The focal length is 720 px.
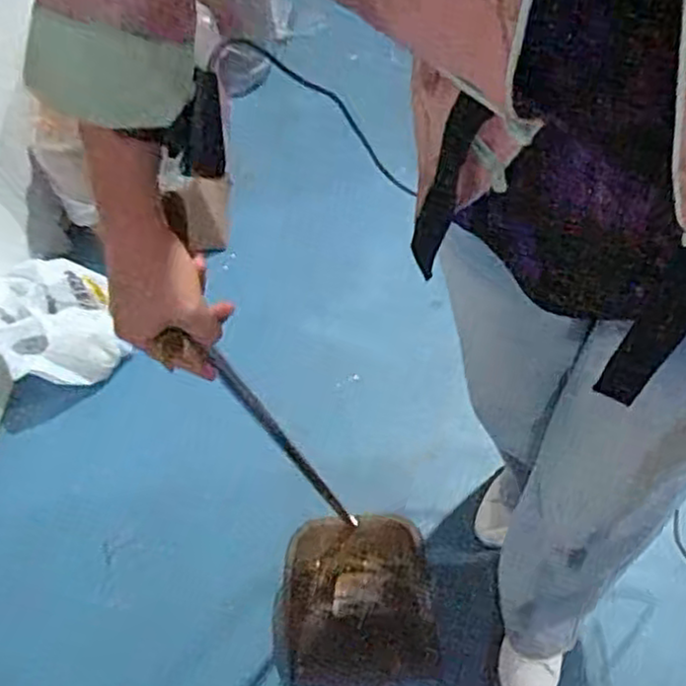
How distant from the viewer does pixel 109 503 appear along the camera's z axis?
1653 mm

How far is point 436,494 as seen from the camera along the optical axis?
1.355 metres

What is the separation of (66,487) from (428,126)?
4.437ft

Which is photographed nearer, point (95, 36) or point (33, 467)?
point (95, 36)

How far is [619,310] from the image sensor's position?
471 millimetres

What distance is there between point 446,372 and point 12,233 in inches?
36.81

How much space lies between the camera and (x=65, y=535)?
1601 mm

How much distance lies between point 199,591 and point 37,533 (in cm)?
37.3

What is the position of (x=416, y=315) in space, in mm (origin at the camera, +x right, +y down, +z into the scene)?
(160, -48, 1519)

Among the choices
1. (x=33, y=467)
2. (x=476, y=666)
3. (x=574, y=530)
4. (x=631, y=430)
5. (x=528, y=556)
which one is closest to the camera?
(x=631, y=430)

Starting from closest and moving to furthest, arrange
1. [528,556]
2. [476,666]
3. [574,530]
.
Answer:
1. [574,530]
2. [528,556]
3. [476,666]

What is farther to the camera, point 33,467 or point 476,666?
point 33,467

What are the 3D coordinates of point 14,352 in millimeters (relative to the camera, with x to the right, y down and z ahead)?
(-620, 35, 1479)

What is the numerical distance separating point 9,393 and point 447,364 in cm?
91.5

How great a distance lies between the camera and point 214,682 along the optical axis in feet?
5.329

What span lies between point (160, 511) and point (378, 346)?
66.1 centimetres

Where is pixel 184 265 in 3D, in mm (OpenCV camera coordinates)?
(-112, -52, 557)

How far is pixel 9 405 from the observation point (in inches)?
62.50

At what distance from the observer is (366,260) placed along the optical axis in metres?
1.516

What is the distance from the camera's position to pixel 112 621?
162.0cm

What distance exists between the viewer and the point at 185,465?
5.605ft

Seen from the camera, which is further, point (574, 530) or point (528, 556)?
point (528, 556)

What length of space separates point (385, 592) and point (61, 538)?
777 mm
